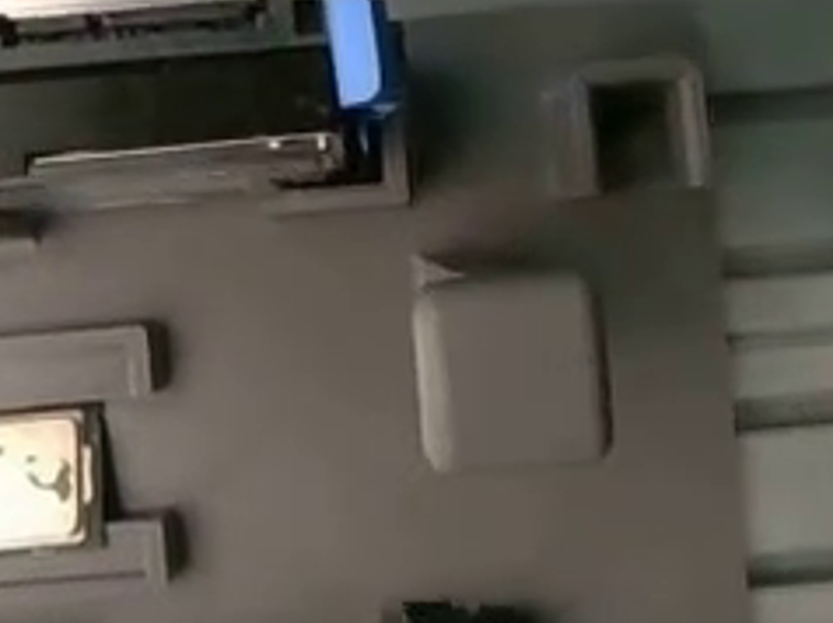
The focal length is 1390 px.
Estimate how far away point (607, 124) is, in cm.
34.0
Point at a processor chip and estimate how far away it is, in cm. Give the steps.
Position in the image: (26, 481)
Opposite edges: (24, 410), (31, 554)
Size in pixels = sqrt((31 - 24)^2 + (554 - 410)^2) = 144 px
Real size: about 3.4 cm
Distance from the camera = focal length * real size / size in pixels = 1390 * 3.4 / 144 = 32.8 cm
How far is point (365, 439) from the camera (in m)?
0.35
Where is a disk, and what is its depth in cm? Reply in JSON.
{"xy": [8, 106], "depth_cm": 20.2}
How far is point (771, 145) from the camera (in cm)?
35.9
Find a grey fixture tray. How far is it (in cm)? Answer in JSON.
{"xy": [306, 439], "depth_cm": 34.7}
